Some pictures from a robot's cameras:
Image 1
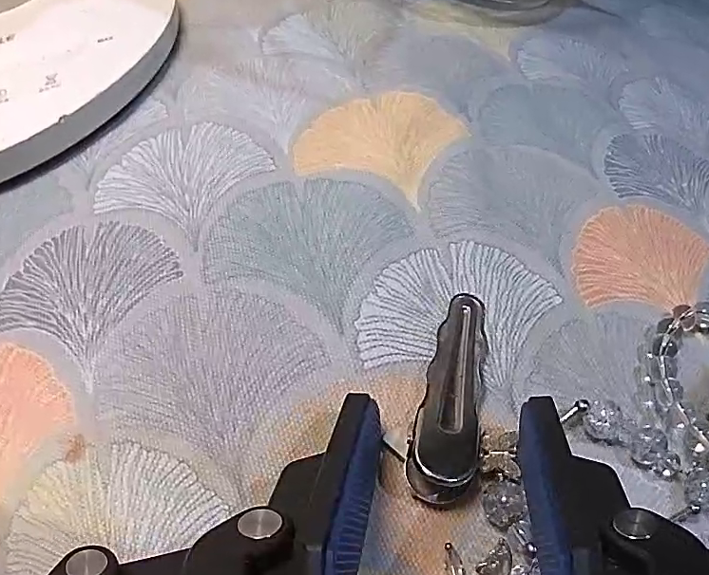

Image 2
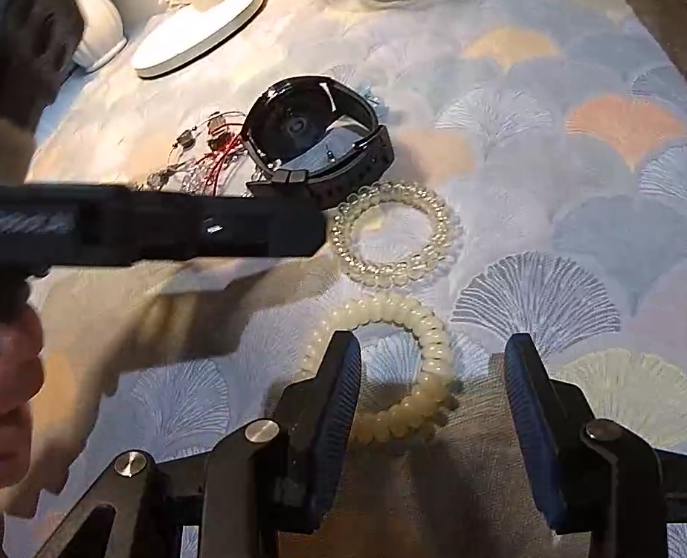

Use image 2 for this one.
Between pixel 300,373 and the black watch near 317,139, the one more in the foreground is pixel 300,373.
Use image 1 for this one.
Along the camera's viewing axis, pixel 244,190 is 6.8 inches out.
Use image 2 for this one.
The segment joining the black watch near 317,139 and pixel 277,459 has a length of 7.4 inches.
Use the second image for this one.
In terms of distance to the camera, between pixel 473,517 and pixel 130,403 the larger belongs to pixel 130,403.
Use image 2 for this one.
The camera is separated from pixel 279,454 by 3.2 inches.
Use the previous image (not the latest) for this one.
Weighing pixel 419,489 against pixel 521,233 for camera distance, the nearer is pixel 419,489.
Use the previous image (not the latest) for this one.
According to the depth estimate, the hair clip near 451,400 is 5.2 inches from the camera.
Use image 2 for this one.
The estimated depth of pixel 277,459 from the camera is 3.2 inches.
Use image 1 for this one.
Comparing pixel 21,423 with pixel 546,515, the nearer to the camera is pixel 546,515.
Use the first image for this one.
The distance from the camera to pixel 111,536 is 4.4 inches.
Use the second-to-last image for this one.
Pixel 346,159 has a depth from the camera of 7.2 inches.
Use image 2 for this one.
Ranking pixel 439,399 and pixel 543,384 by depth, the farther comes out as pixel 439,399.
